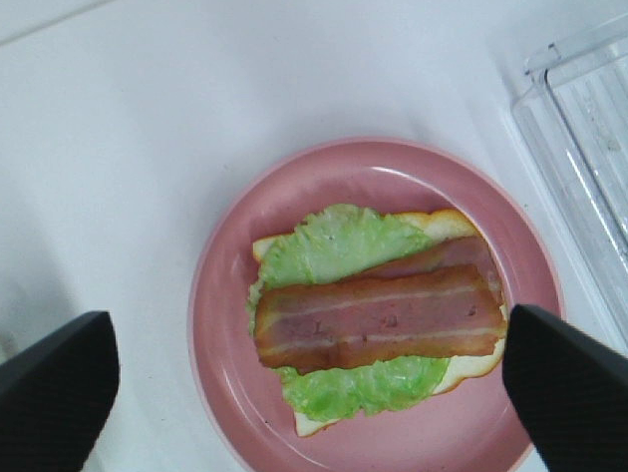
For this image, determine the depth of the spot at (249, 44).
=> 31.0 cm
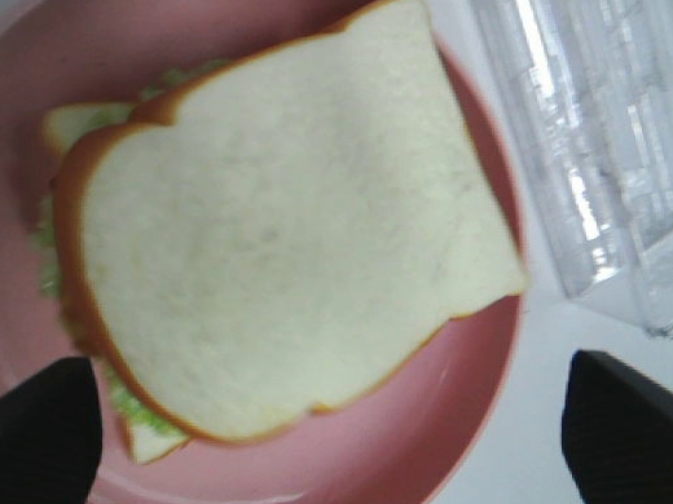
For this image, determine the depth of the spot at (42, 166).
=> 18.8 cm
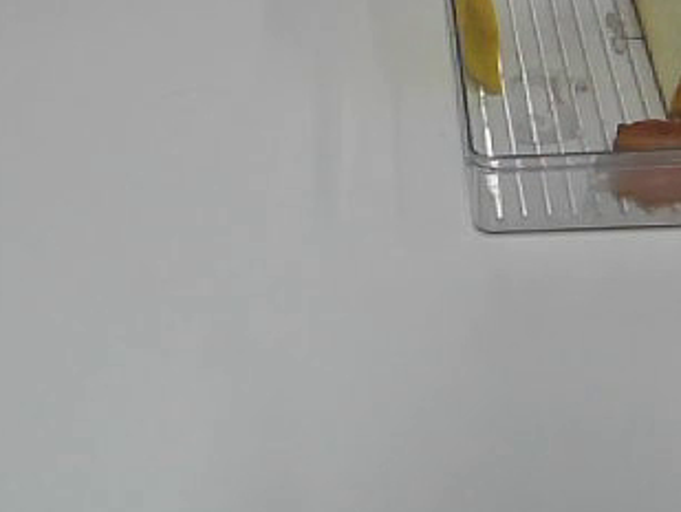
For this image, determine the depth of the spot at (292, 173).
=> 50.5 cm
